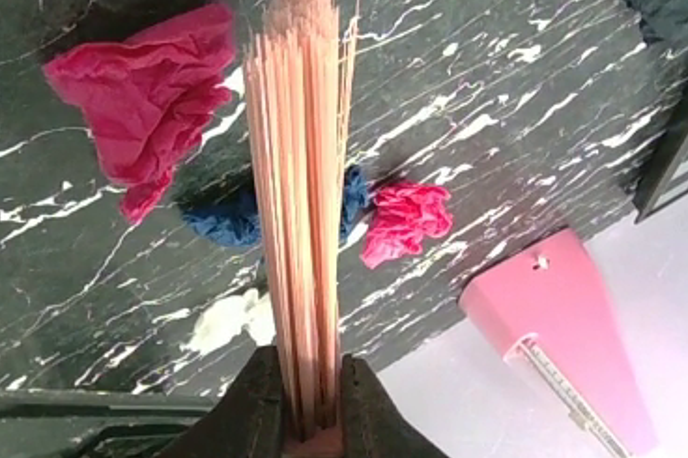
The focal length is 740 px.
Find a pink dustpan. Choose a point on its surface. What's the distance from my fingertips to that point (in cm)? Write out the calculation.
Where the fingertips would meet: at (313, 364), depth ≈ 14.9 cm
Pink dustpan: at (543, 305), depth ≈ 61.8 cm
Forward = object depth - fingertip depth = 61.8 - 14.9 = 46.9 cm
Right of the fingertips ≈ 18.8 cm
Down from the fingertips ≈ 0.8 cm
Distance = √(forward² + right² + down²) = √(46.9² + 18.8² + 0.8²) = 50.5 cm
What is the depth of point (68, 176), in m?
0.234
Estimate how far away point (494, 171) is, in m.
0.426
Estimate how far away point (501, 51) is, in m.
0.305
